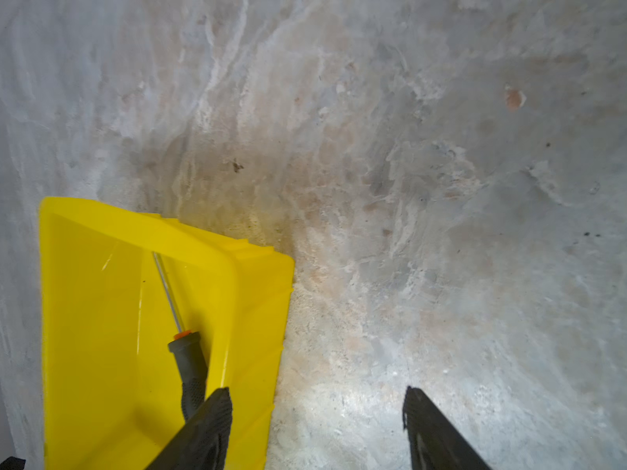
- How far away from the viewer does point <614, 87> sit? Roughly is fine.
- About 11 cm from the camera.
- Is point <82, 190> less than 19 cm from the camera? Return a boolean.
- False
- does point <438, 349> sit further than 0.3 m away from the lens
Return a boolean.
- False
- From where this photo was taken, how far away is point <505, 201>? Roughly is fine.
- Its depth is about 13 cm.
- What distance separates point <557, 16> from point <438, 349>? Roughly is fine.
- Estimated: 17 cm.
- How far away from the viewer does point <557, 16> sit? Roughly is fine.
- The camera is 12 cm from point <557, 16>.
